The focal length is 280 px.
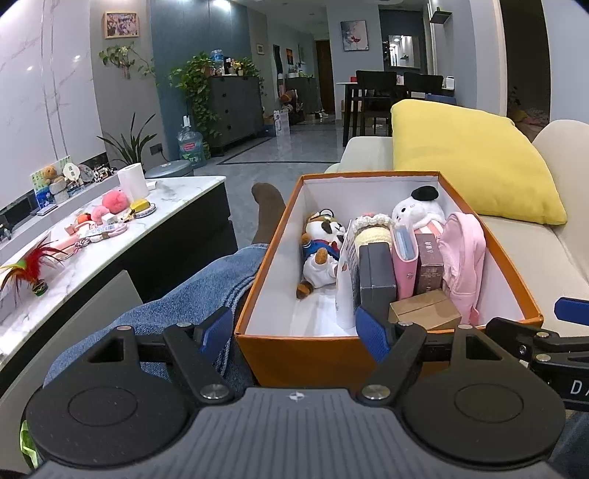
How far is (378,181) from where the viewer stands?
41.3 centimetres

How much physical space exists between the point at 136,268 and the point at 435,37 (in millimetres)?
4694

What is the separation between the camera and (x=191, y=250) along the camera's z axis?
756 mm

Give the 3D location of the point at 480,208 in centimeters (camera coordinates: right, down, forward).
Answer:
(40.5, -8.2, 48.5)

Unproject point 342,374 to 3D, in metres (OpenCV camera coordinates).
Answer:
(0.038, 0.100, 0.193)

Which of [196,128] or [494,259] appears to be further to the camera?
[196,128]

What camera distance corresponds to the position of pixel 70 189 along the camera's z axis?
1.414 m

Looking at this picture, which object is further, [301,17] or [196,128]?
[301,17]

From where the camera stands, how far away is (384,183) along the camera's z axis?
412mm

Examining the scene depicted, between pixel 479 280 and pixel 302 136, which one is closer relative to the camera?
pixel 479 280

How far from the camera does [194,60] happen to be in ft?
8.019

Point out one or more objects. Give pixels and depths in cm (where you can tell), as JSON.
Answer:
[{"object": "pink case", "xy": [405, 265]}, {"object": "brown carton", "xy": [425, 313]}, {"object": "dark box", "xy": [377, 275]}, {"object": "orange box", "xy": [313, 345], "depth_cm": 17.9}, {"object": "marble table", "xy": [177, 206], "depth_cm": 70.4}, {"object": "plush dog", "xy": [320, 251]}]

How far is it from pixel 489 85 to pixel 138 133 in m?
3.256

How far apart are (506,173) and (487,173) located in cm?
5.4

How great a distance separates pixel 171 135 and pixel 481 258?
3.069m

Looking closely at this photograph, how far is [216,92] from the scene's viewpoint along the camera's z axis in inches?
104.88

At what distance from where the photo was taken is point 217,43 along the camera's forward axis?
2754 mm

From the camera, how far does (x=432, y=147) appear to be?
0.565 metres
